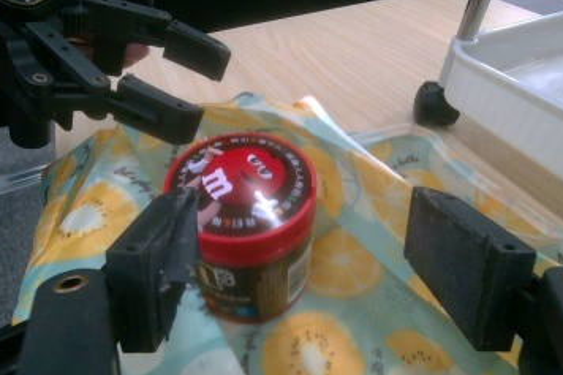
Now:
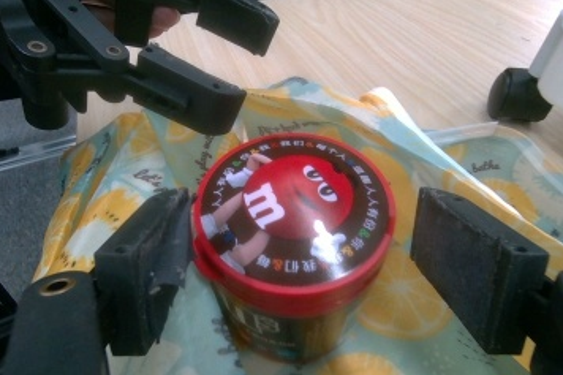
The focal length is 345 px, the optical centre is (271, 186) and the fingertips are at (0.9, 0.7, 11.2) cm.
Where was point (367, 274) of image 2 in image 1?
[295, 226]
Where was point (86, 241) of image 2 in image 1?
[77, 220]
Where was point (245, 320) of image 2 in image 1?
[208, 279]
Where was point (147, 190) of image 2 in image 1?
[126, 182]
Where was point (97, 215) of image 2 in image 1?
[84, 202]
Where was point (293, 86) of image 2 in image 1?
[242, 98]
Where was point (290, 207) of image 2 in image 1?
[236, 183]
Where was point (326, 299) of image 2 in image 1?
[265, 246]
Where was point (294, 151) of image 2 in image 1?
[241, 145]
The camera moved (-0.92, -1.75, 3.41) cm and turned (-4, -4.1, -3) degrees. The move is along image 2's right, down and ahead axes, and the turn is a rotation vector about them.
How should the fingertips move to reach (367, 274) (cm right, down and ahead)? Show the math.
Match in image 1: (295, 226)
Lens distortion: small
Without the rotation = (295, 226) rotated by (4, 4.1, 3) degrees = (318, 204)
Disparity in y = 204 - 274 = -70 px
Pixels from centre = 204 - 186 = 18 px
Depth = (focal length * move down - pixels from centre * move ahead) / disparity = (345 * (-1.75) - 18 * 3.41) / (-70) = (-603.75 - 61.38) / (-70) = -665.13 / (-70) = 9.5 cm
Right of the camera = (x - centre x) * depth / focal length = (367 - 271) * 9.5 / 345 = 2.6 cm
Down from the camera = (y - centre y) * depth / focal length = (274 - 186) * 9.5 / 345 = 2.4 cm
Offset = (right, down, depth) - fingertips = (2.6, 2.4, 9.5) - (0.9, 0.7, 11.2) = (1.7, 1.7, -1.7) cm
Between the fingers? maybe
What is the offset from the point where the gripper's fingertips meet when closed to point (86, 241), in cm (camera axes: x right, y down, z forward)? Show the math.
Match in image 1: (77, 220)
Lens distortion: small
Without the rotation = (77, 220) rotated by (4, 4.1, 3) degrees = (108, 186)
Disparity in y = 186 - 241 = -55 px
Pixels from centre = 186 - 186 = 0 px
Depth = (focal length * move down - pixels from centre * move ahead) / disparity = (345 * (-1.75) - 0 * 3.41) / (-55) = (-603.75 - 0) / (-55) = -603.75 / (-55) = 11.0 cm
Right of the camera = (x - centre x) * depth / focal length = (86 - 271) * 11.0 / 345 = -5.9 cm
Down from the camera = (y - centre y) * depth / focal length = (241 - 186) * 11.0 / 345 = 1.8 cm
Offset = (right, down, depth) - fingertips = (-5.9, 1.8, 11.0) - (0.9, 0.7, 11.2) = (-6.8, 1.1, -0.2) cm
Between the fingers? no
